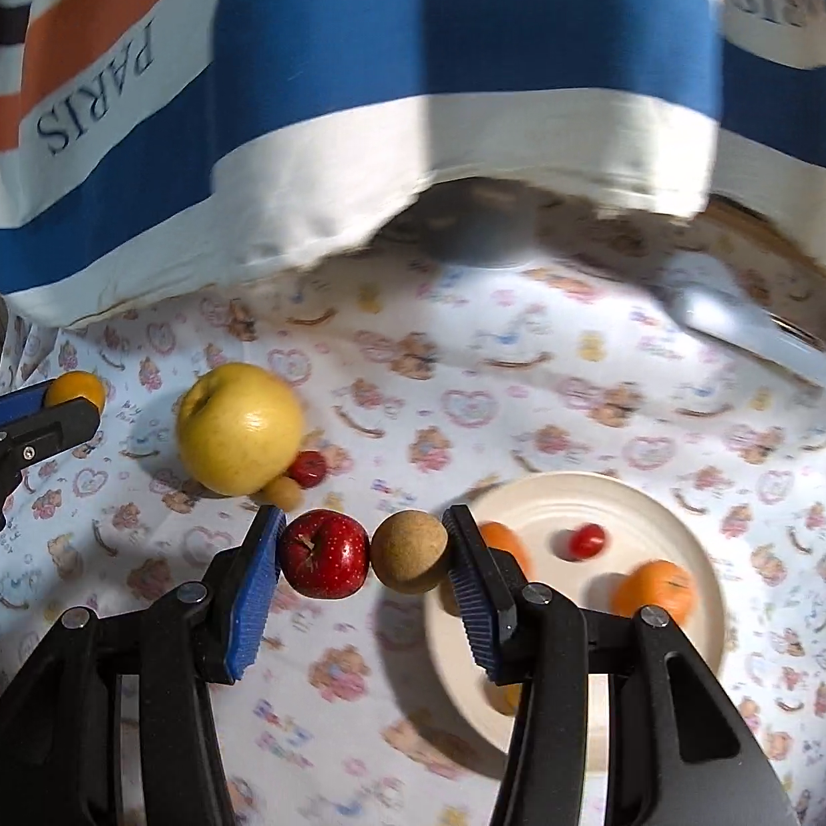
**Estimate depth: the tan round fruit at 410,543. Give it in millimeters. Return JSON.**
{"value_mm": 100}

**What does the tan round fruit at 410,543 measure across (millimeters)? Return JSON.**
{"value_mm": 20}

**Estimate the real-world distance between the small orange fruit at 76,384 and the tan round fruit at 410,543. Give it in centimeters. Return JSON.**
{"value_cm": 14.9}

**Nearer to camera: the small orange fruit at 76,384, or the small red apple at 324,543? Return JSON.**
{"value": "small red apple"}

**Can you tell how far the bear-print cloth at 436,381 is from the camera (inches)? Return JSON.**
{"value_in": 10.2}

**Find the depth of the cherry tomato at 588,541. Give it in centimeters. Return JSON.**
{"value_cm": 21.2}

